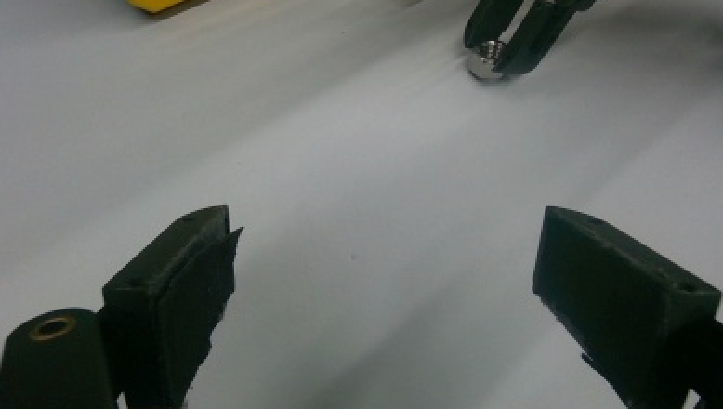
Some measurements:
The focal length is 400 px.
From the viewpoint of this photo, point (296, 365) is 16.4 cm away.
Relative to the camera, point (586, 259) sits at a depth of 8.3 cm.
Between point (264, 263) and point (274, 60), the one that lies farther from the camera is point (274, 60).
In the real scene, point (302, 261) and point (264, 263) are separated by 1.7 cm, point to point.
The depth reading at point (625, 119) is 23.1 cm.
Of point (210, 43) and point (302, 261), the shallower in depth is point (302, 261).
